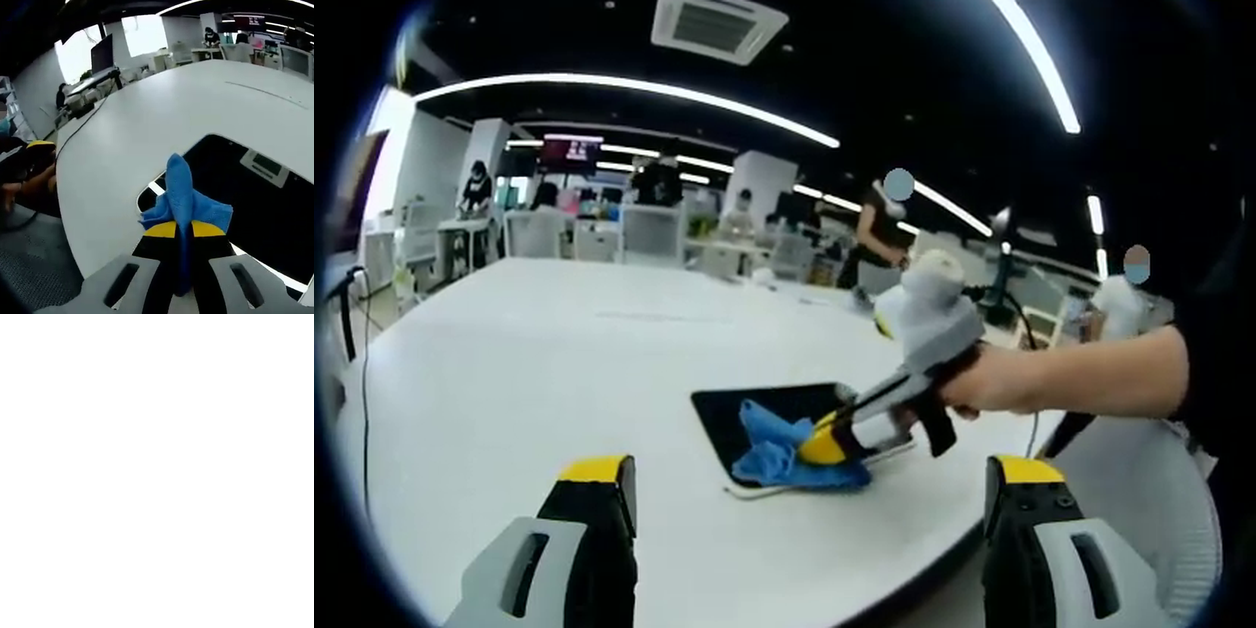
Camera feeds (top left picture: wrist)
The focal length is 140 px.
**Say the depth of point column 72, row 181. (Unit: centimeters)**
Roughly 23.1 cm from the viewpoint.

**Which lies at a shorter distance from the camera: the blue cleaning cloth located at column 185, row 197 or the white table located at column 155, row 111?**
The blue cleaning cloth, I think.

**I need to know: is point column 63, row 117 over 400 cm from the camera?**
no

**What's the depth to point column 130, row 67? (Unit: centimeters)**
Roughly 413.3 cm from the viewpoint.

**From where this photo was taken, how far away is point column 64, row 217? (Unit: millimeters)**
I'd say 176 mm.

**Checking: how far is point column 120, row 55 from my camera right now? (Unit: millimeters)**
About 3793 mm.

